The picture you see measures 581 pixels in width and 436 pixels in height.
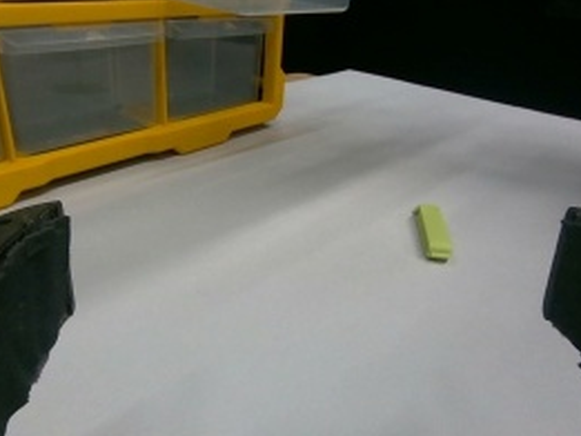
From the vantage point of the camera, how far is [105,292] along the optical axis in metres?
0.236

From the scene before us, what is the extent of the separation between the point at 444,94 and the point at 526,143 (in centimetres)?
18.9

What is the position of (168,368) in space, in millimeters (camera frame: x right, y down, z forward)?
(-50, 62, 197)

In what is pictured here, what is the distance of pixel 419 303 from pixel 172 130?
0.238 metres

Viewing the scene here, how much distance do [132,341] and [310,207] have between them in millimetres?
162

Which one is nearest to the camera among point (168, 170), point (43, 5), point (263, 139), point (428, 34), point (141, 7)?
point (43, 5)

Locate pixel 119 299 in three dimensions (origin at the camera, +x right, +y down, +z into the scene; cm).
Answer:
(-8.4, 4.0, 23.2)

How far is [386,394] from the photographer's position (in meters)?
0.197

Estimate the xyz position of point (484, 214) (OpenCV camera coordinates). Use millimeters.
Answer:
(135, -3, 346)

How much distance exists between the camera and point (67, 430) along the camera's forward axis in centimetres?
16.7

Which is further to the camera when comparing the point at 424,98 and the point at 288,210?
the point at 424,98

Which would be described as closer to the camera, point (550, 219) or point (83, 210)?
point (83, 210)

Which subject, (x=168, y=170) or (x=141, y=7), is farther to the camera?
(x=168, y=170)

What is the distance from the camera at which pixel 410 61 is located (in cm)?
79.9

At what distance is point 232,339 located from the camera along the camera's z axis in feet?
0.706

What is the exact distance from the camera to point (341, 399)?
0.192m

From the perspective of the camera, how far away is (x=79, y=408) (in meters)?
0.176

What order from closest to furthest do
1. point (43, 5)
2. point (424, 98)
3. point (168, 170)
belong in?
point (43, 5) < point (168, 170) < point (424, 98)

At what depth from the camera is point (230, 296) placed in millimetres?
241

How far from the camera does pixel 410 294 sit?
10.06 inches

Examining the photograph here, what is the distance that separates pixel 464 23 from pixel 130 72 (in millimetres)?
577

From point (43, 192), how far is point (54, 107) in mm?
58

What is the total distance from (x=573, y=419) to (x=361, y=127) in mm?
352
